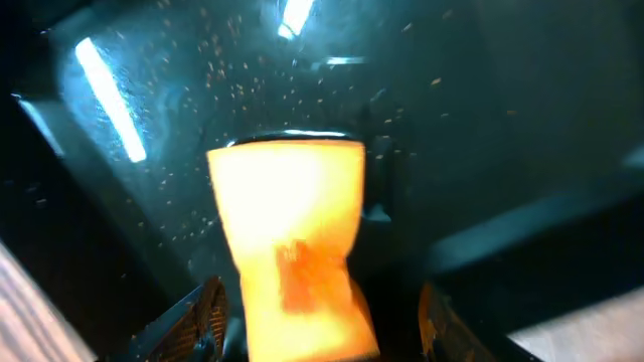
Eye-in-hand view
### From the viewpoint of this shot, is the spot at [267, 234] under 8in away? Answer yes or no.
yes

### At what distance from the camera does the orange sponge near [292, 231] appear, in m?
around 0.111m

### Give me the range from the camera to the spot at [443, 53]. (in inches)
around 5.1in

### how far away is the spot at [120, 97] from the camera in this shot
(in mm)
around 138mm

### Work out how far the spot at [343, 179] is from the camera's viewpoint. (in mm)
around 109mm

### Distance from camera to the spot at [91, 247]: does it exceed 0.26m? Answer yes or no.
no

